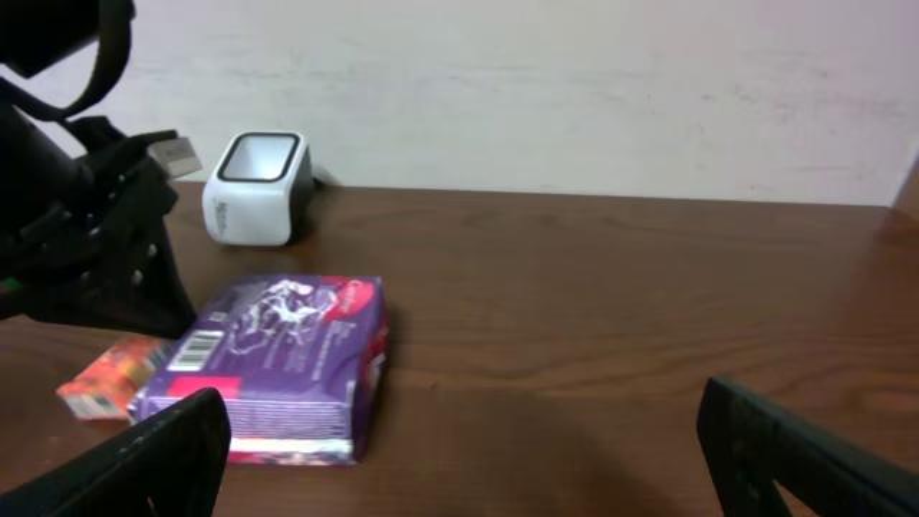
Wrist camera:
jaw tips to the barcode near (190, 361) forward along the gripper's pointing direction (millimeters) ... 138
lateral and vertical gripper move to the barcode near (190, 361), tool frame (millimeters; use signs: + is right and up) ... (-149, -89)
